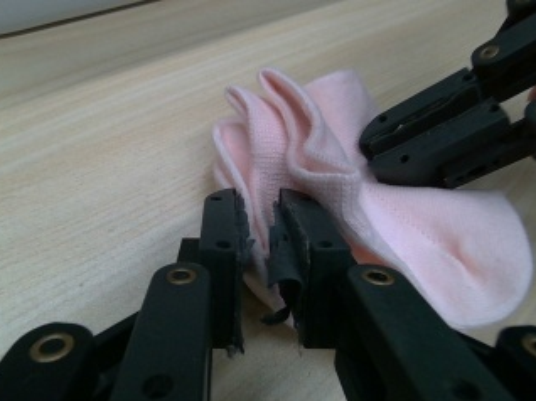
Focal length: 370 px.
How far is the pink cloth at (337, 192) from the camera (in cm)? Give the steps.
True size ≈ 8.1 cm
Edge pixels: (216, 179), (514, 211)
Size in the image = √((514 - 216)² + (211 - 179)²) = 300 px
Depth = focal length × true size / size in the image = 370 × 8.1 / 300 = 10.0 cm
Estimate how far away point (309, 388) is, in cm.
9.8
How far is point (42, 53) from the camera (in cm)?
15.7
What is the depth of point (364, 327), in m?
0.061
